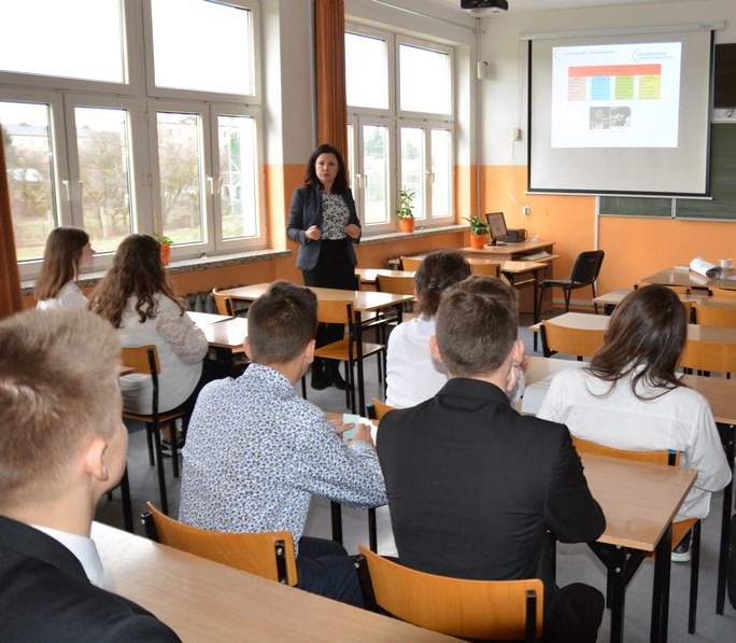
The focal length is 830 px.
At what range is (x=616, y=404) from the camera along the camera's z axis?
2.58 meters

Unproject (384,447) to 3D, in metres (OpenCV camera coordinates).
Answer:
(0.04, 0.27, 1.81)

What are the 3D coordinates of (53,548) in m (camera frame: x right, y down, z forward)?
(-0.35, 0.25, 0.91)

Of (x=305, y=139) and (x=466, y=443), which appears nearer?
(x=466, y=443)

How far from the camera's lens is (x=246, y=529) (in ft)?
6.61

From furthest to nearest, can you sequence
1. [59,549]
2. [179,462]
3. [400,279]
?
[400,279] → [179,462] → [59,549]

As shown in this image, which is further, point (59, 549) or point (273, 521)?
point (273, 521)

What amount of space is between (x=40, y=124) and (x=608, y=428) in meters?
4.12

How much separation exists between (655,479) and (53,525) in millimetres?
1687

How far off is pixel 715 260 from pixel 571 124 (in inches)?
82.1

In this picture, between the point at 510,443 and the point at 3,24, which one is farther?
the point at 3,24

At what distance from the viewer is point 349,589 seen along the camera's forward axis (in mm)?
2105

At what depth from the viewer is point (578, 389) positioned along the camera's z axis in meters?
2.64

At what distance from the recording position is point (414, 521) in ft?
5.76

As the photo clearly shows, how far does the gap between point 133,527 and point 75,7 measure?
3.48 meters

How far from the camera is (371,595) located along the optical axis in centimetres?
174

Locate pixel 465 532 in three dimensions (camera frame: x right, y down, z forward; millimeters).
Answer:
(198, 428, 1688)

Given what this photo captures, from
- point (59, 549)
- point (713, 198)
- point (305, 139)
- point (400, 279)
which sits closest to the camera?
point (59, 549)

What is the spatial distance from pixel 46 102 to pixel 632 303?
13.3ft

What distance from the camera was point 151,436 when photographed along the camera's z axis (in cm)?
442

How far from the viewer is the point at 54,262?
398 centimetres

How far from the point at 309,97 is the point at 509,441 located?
5878mm

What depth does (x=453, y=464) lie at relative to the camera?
1686 millimetres
